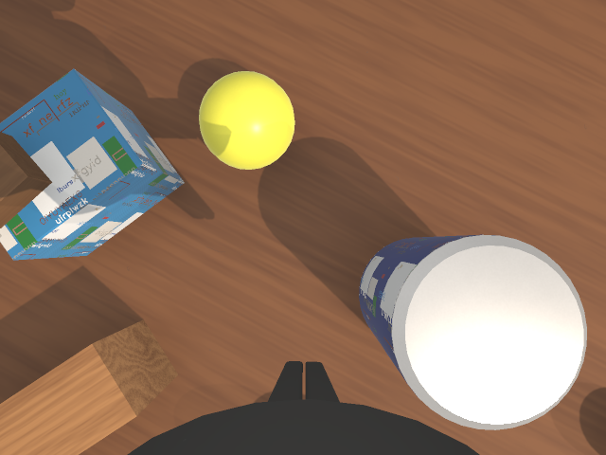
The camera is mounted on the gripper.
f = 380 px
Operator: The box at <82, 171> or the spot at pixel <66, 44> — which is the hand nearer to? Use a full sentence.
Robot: In the comparison of the box at <82, 171> and the spot at pixel <66, 44>, the gripper's nearest is the box at <82, 171>.
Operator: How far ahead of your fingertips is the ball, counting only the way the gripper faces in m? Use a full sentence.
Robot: Projected onto the approach axis, the distance from the fingertips to the ball comes to 0.053 m.
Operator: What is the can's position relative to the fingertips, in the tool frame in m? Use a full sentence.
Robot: To bring the fingertips to the can, the gripper must move 0.064 m right, 0.016 m up and 0.005 m back.
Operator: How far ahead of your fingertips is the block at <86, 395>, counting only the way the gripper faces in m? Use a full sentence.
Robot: The approach-axis offset between the TCP and the block at <86, 395> is 0.046 m.
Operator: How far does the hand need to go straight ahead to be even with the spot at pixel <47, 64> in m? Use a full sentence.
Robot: For the fingertips to be even with the spot at pixel <47, 64>, the arm must advance 0.113 m.
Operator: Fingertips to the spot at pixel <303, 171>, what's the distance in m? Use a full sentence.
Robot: The gap between the jaw tips and the spot at pixel <303, 171> is about 0.142 m.
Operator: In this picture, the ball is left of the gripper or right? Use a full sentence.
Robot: The lateral correction needed for the ball is to the left.
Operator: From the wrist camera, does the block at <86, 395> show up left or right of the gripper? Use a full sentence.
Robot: The block at <86, 395> is positioned to the gripper's left.
